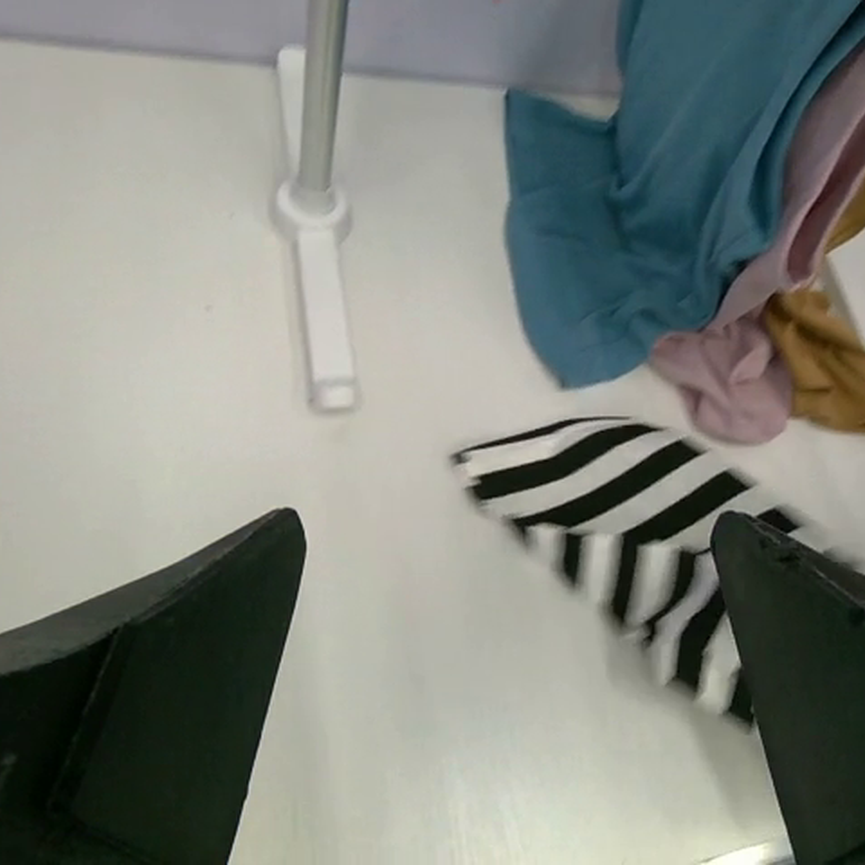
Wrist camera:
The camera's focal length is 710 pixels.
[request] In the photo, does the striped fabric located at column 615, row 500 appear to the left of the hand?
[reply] No
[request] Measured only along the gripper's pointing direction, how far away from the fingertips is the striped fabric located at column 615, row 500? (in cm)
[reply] About 22.1cm along the axis.
